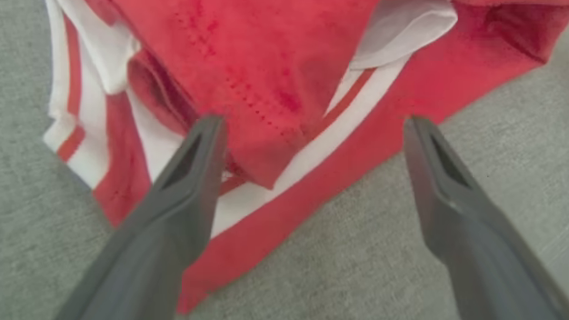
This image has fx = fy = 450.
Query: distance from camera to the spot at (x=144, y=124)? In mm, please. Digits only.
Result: 129
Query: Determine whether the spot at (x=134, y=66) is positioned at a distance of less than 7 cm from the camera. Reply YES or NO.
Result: NO
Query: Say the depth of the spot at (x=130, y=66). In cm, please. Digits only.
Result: 13.0
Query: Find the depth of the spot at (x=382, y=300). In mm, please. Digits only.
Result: 140
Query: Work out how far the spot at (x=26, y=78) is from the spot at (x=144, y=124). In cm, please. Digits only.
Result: 4.3
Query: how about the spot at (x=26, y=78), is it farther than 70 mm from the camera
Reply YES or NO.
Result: YES
